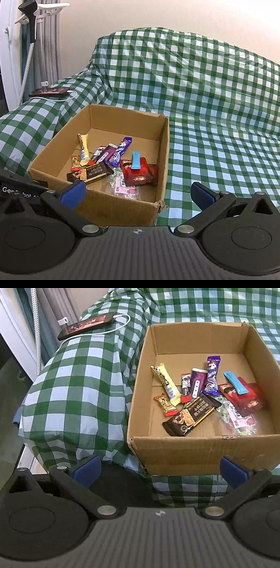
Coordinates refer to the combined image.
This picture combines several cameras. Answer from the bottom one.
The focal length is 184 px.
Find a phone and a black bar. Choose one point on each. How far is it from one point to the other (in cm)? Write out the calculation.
Phone: pixel (85, 324), depth ≈ 42.8 cm
Black bar: pixel (191, 414), depth ≈ 35.8 cm
Offset in the image plane ≈ 36.1 cm
Depth offset = 42.8 - 35.8 = 7.0 cm
Total distance = sqrt(offset in the image plane^2 + depth offset^2) = sqrt(36.1^2 + 7.0^2) = 36.8 cm
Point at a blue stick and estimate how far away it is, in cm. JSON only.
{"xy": [236, 382], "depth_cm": 39.5}
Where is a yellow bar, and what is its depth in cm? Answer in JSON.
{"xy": [166, 384], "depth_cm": 40.9}
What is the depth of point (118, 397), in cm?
36.3
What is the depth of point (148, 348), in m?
0.420
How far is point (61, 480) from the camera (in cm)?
7.6
